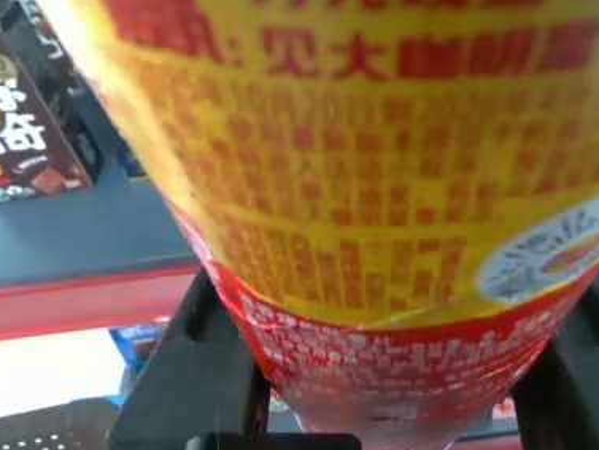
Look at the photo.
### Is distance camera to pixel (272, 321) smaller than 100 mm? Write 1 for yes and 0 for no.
1

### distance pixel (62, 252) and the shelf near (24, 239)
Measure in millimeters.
39 mm.

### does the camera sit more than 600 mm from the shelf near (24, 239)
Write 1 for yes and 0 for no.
0

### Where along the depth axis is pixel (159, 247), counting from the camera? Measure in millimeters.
389 mm.

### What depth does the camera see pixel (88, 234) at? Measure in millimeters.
411 mm.

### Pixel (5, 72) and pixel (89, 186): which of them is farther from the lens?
Pixel (89, 186).

